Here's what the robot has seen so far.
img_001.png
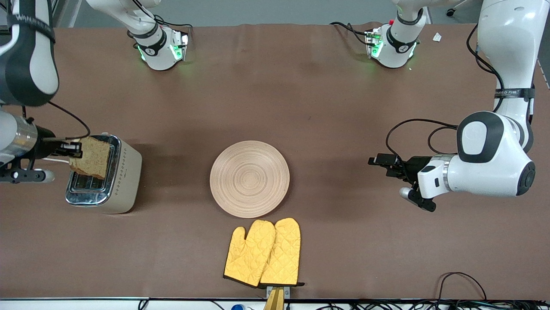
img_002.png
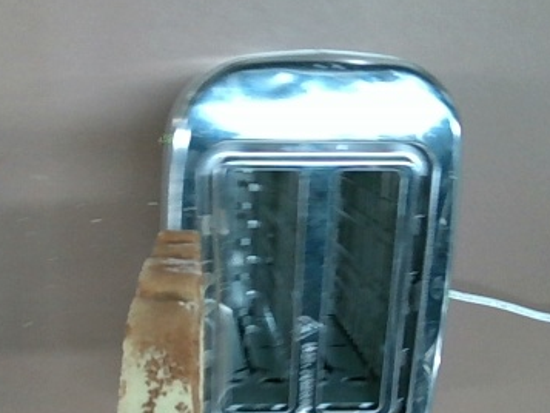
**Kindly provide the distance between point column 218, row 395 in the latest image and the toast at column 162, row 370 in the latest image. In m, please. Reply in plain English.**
Straight-line distance, point column 218, row 395 in the latest image to the toast at column 162, row 370 in the latest image: 0.216 m.

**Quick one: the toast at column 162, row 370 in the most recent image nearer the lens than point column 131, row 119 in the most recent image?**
yes

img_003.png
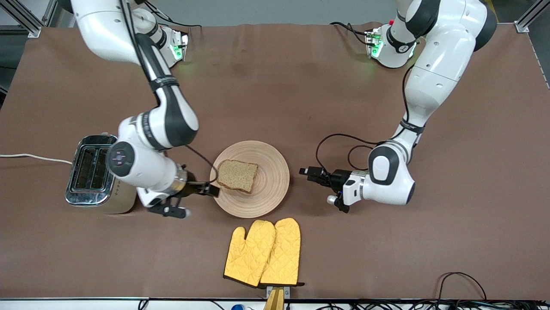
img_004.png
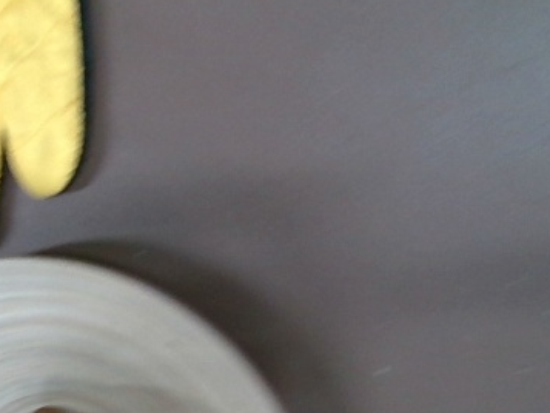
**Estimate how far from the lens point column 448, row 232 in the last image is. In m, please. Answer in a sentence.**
The camera sees point column 448, row 232 in the last image at a depth of 0.314 m.

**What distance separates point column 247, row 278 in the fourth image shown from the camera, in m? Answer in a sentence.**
The range from the camera to point column 247, row 278 in the fourth image shown is 0.328 m.

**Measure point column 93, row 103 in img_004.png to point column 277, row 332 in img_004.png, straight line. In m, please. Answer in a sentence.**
Between point column 93, row 103 in img_004.png and point column 277, row 332 in img_004.png, the distance is 0.163 m.

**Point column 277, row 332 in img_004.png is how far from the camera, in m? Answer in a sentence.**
The distance between the lens and point column 277, row 332 in img_004.png is 0.329 m.

